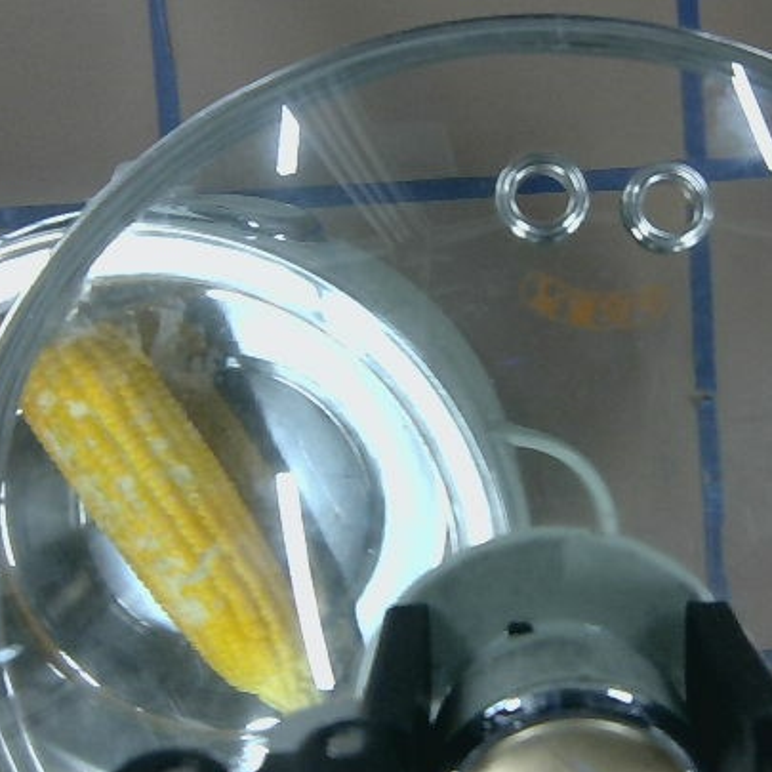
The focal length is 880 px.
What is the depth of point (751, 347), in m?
0.415
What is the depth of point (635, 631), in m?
0.147
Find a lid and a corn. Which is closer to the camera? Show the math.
Lid: at (757, 344), depth ~ 41.4 cm
Corn: at (100, 410), depth ~ 31.8 cm
Comparison: 31.8 < 41.4
Closer to the camera: corn
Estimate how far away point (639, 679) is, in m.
0.135
